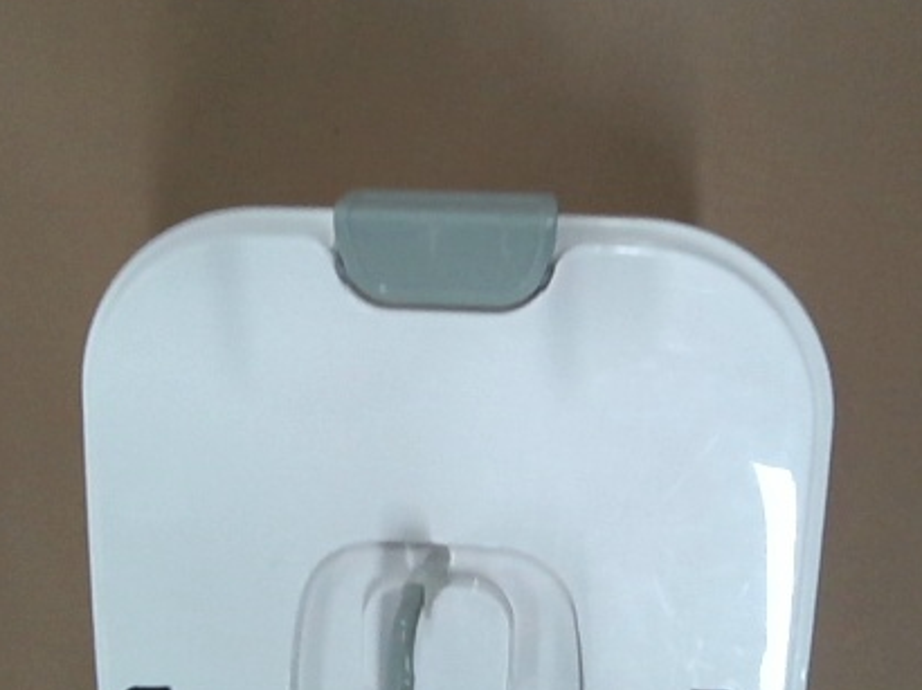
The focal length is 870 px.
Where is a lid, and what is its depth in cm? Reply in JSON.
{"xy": [430, 545], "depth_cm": 27.7}
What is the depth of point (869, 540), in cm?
42.0
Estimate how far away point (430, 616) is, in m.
0.282
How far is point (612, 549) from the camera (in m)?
0.273
